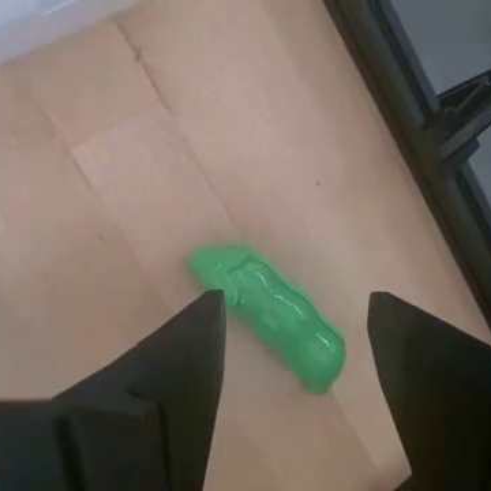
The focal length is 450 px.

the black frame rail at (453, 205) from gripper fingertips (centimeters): 15.6
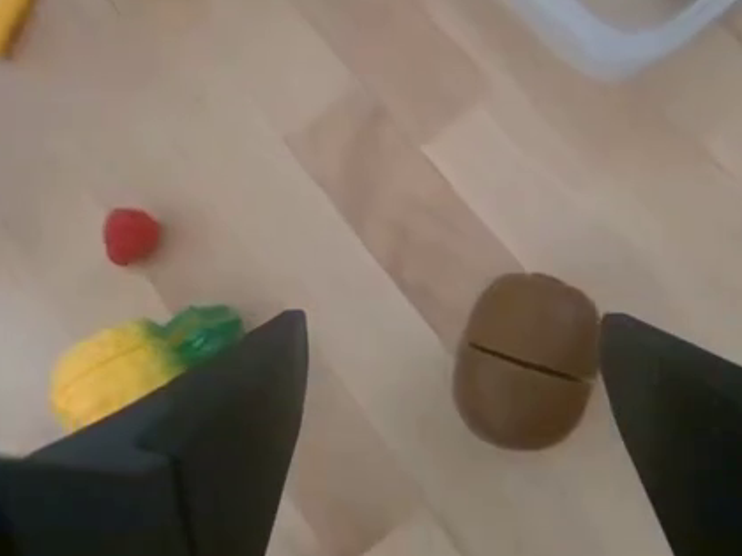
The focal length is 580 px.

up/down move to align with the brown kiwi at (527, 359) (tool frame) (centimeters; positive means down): 4.7
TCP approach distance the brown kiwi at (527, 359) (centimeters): 7.2
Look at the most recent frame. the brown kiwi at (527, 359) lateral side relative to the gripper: right
